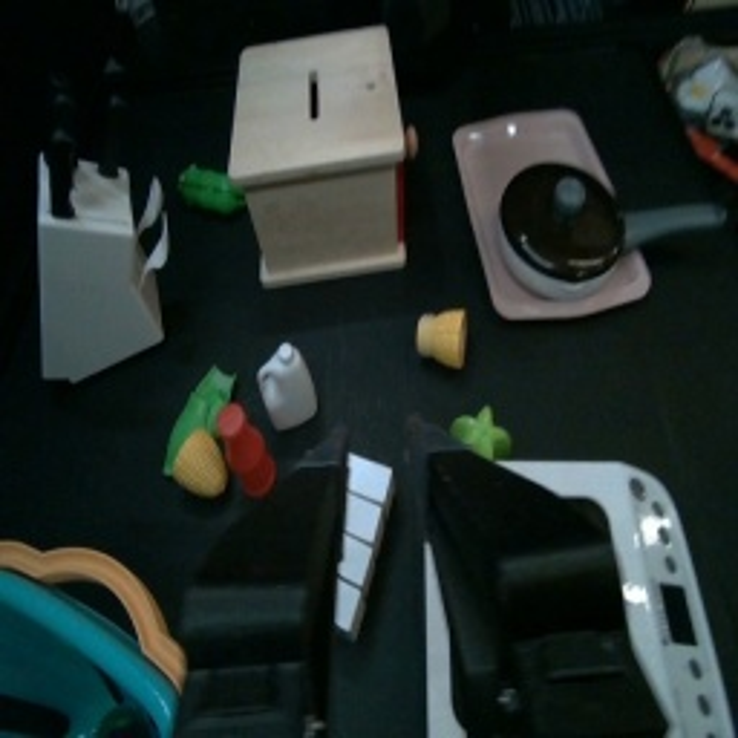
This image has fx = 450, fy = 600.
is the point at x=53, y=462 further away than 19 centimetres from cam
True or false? true
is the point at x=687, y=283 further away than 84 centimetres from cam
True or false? false
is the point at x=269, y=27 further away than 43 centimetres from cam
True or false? true
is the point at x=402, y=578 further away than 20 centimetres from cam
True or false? true
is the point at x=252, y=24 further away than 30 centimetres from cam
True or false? true
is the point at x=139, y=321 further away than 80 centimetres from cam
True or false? false
